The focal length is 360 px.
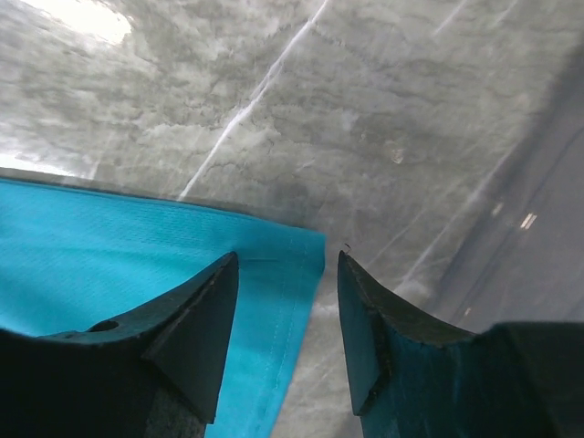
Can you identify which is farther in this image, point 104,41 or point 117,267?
point 117,267

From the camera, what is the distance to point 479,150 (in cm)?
16.7

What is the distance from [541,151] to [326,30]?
124 millimetres

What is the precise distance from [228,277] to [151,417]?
6.3cm

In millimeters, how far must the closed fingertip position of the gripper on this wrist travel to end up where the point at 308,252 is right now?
20

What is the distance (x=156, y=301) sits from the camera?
3.72 inches

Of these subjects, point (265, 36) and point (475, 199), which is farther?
point (475, 199)

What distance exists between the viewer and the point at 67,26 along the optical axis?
0.114 metres

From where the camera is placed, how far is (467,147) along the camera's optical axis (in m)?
0.166

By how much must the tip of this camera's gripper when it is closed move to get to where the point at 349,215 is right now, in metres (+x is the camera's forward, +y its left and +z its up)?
(0.017, -0.029, 0.019)

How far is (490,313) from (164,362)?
8.08 inches

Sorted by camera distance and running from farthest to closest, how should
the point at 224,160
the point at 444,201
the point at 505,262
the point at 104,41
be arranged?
the point at 505,262, the point at 444,201, the point at 224,160, the point at 104,41

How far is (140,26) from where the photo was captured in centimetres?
11.9

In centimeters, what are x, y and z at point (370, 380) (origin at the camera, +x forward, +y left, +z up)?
(8.0, -1.6, -3.7)

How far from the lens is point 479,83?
154mm

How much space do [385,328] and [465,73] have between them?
0.125 metres

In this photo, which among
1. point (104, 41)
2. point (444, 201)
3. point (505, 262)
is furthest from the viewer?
point (505, 262)

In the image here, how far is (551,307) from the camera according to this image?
22.7cm

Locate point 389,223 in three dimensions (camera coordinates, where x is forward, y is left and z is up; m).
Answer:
(0.173, -0.043, -0.003)

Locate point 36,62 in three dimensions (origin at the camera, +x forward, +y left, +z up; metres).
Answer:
(0.117, 0.086, 0.051)

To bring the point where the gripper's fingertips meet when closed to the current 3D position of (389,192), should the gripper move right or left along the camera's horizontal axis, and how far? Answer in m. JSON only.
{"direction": "right", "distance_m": 0.047}

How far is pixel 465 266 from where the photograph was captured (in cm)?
19.6

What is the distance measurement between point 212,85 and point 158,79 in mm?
19

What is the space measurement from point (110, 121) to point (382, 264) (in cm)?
13.6

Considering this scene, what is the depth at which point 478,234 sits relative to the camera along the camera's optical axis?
0.618ft

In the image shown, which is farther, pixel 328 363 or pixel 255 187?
pixel 328 363

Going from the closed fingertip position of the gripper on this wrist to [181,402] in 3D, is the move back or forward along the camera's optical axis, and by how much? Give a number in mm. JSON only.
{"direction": "back", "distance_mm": 68}
